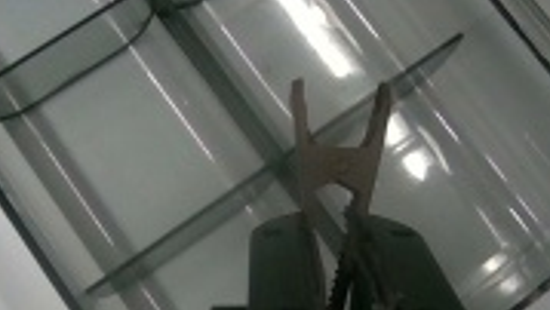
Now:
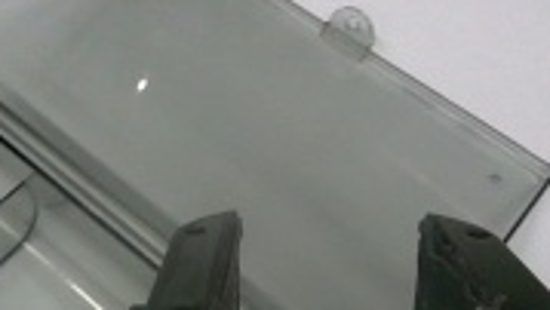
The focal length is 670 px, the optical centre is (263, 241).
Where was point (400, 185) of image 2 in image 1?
out of view
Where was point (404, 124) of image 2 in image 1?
out of view
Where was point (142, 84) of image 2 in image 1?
out of view
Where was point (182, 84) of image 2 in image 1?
out of view
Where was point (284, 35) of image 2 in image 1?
out of view
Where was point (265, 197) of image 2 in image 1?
out of view
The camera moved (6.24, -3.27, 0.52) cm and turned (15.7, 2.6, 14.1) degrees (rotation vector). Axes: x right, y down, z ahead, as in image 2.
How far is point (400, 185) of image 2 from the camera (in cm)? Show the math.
Same point in image 1: out of view, so can't triangulate
Estimated depth ≈ 23.0 cm
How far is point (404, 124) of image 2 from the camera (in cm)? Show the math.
Same point in image 1: out of view, so can't triangulate
Estimated depth ≈ 24.1 cm
